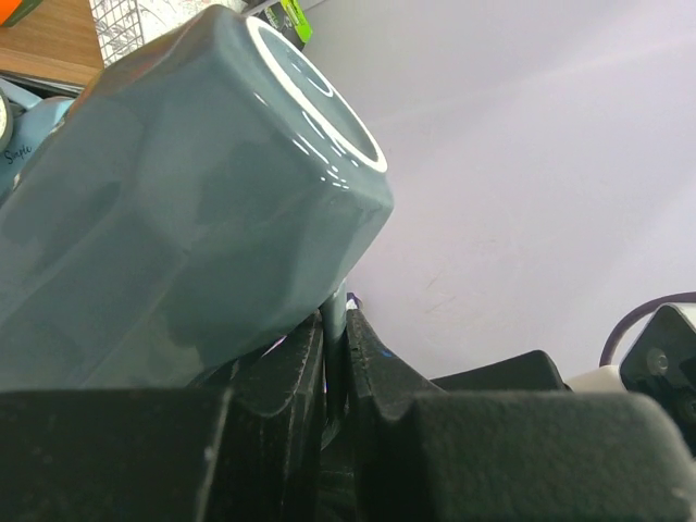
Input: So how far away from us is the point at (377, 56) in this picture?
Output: 75.6 cm
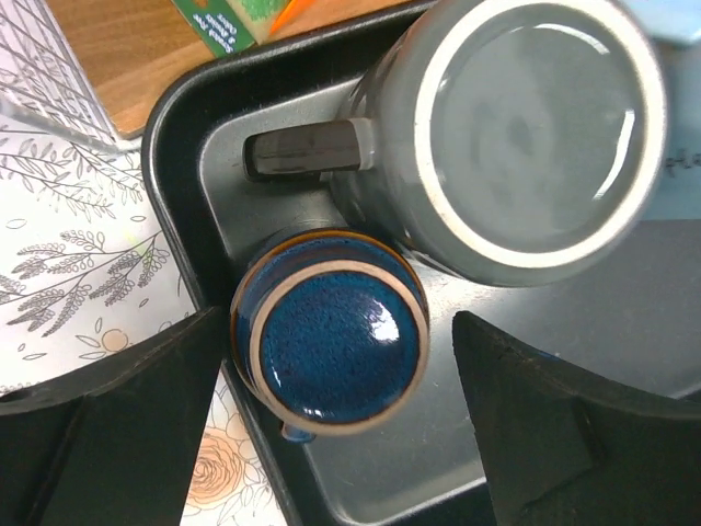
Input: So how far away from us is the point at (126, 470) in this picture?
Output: 8.4 cm
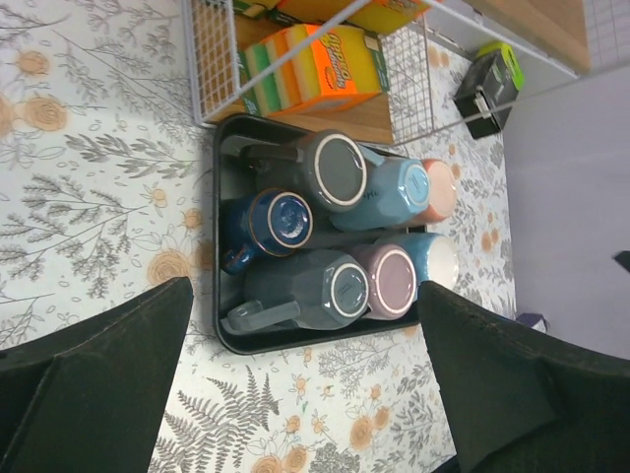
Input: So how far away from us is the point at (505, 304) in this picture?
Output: 77.9 cm
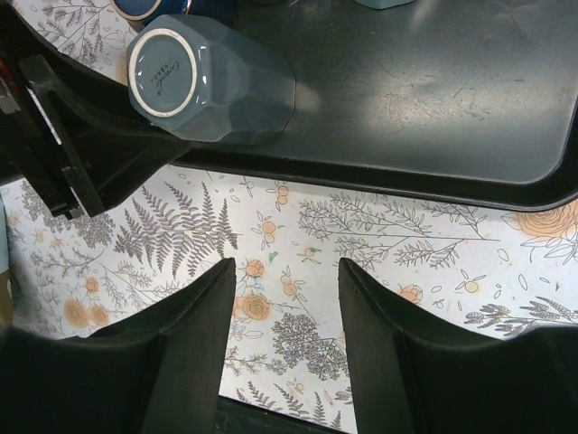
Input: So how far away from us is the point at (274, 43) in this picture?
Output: 28.4 cm
